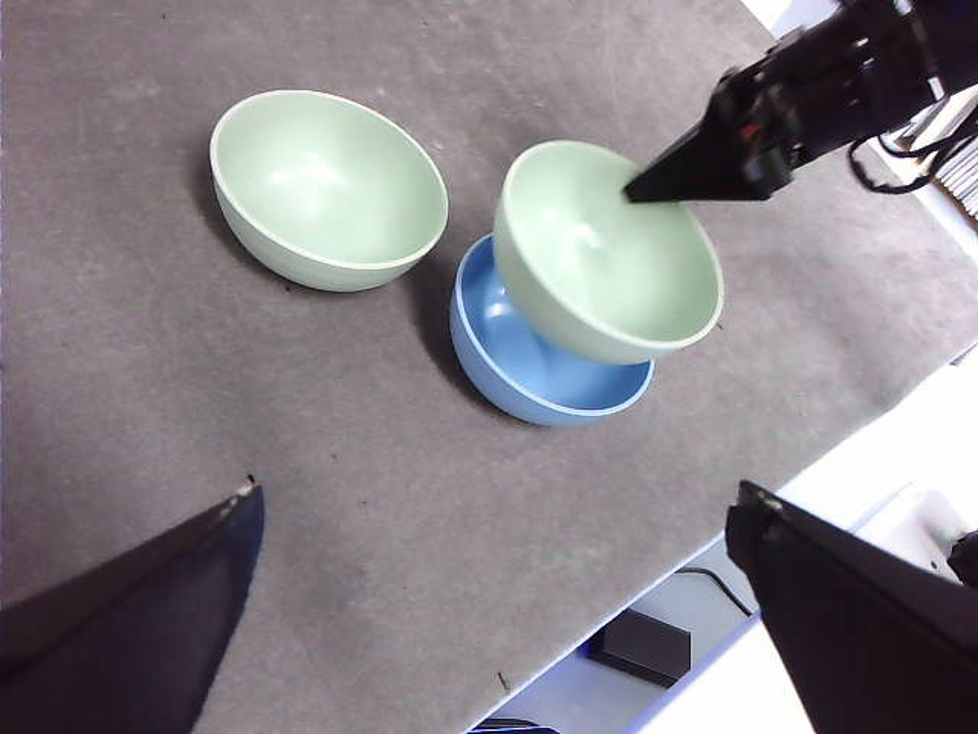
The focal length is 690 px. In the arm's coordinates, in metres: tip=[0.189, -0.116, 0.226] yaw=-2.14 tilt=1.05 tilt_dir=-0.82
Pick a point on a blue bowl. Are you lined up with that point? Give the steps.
Blue bowl: at (558, 390)
Where the gripper would land if it went straight down: (297, 719)
Error right in the picture ≈ 0.132 m
Error up in the picture ≈ 0.198 m
Picture right, in the arm's axes = (cos(yaw), sin(yaw)) = (cos(-2.14), sin(-2.14)) = (-0.539, -0.842)
Picture up, in the arm's axes = (-sin(yaw), cos(yaw)) = (0.842, -0.539)
Move = error right × picture right + error up × picture up = 0.132 × (-0.539, -0.842) + 0.198 × (0.842, -0.539) = (0.096, -0.218) m
New position = tip + move = (0.189, -0.116) + (0.096, -0.218) = (0.285, -0.334) m
Distance to move = √(0.096² + (-0.218)²) = 0.238 m
Lined up (within 0.02 m)? 0.238 ≥ 0.02, so no
